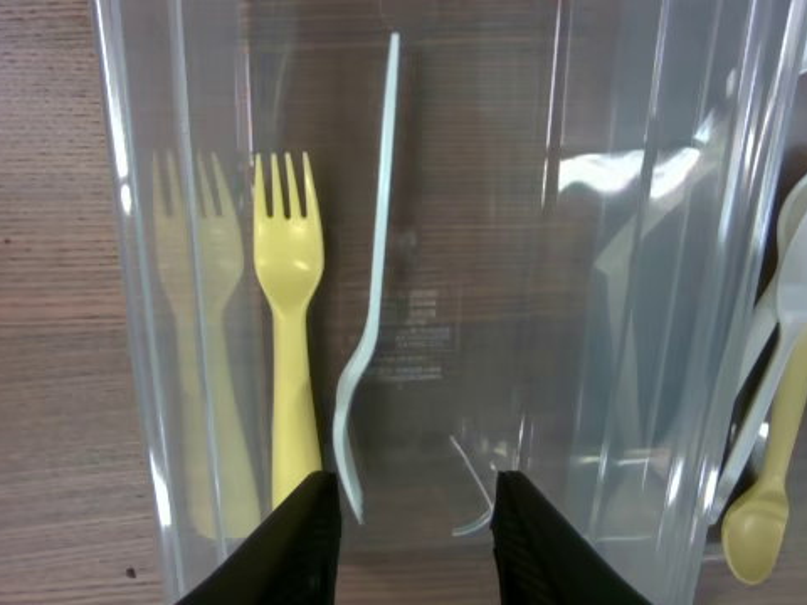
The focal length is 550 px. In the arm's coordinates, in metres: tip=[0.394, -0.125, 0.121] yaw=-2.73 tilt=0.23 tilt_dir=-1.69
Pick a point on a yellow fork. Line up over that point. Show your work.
Yellow fork: at (283, 320)
Spot straight below the gripper: (382, 306)
Error right in the picture ≈ -0.038 m
Error up in the picture ≈ -0.001 m
Picture right, in the arm's axes = (cos(yaw), sin(yaw)) = (cos(-2.73), sin(-2.73)) = (-0.916, -0.400)
Picture up, in the arm's axes = (-sin(yaw), cos(yaw)) = (0.400, -0.916)
Move = error right * picture right + error up * picture up = -0.038 * (-0.916, -0.400) + (-0.001) * (0.400, -0.916) = (0.034, 0.016) m
Target = tip + move = (0.394, -0.125) + (0.034, 0.016) = (0.428, -0.109) m
Length of the move = sqrt(0.034^2 + 0.016^2) = 0.038 m
Already lined up (within 0.02 m)? 0.038 >= 0.02, so no
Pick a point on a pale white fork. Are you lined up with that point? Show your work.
Pale white fork: at (372, 288)
Spot straight below the gripper: (382, 306)
Error right in the picture ≈ -0.003 m
Error up in the picture ≈ 0.007 m
Picture right, in the arm's axes = (cos(yaw), sin(yaw)) = (cos(-2.73), sin(-2.73)) = (-0.916, -0.400)
Picture up, in the arm's axes = (-sin(yaw), cos(yaw)) = (0.400, -0.916)
Move = error right * picture right + error up * picture up = -0.003 * (-0.916, -0.400) + 0.007 * (0.400, -0.916) = (0.006, -0.005) m
Target = tip + move = (0.394, -0.125) + (0.006, -0.005) = (0.400, -0.130) m
Length of the move = sqrt(0.006^2 + (-0.005)^2) = 0.008 m
Lined up (within 0.02 m)? 0.008 < 0.02, so yes
